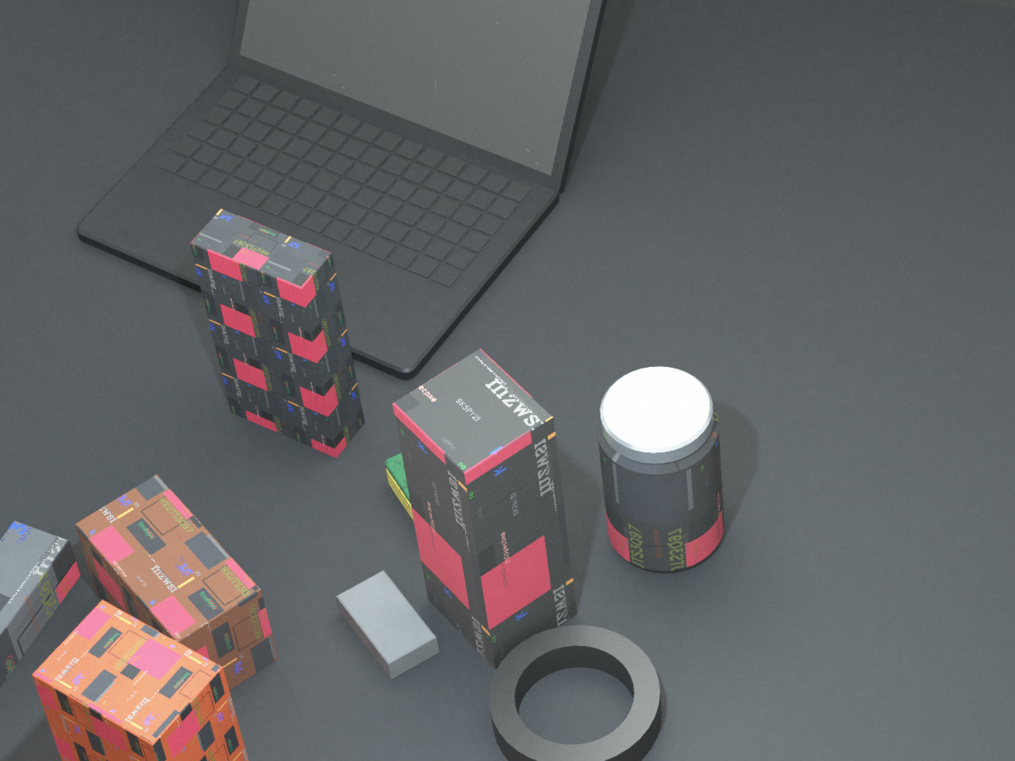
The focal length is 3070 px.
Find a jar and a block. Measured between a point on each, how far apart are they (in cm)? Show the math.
Jar: pixel (661, 468), depth ≈ 194.4 cm
Block: pixel (387, 624), depth ≈ 199.7 cm
Gap across the image ≈ 20.3 cm
Depth gap = 199.7 - 194.4 = 5.3 cm
Total distance = sqrt(gap across the image^2 + depth gap^2) = sqrt(20.3^2 + 5.3^2) = 21.0 cm
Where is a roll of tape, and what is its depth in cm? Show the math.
Pixel: (575, 654)
Opposite edges: (490, 692), (659, 692)
Size in the image = 659 - 490 = 169 px
Actual size ≈ 10.7 cm
Distance from the camera = focal length * actual size / size in the image = 3070 * 10.7 / 169 = 194.4 cm
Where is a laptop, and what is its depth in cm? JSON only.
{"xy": [373, 153], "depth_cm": 229.1}
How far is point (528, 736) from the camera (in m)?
1.92
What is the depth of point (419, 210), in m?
2.25
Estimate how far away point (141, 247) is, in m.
2.25
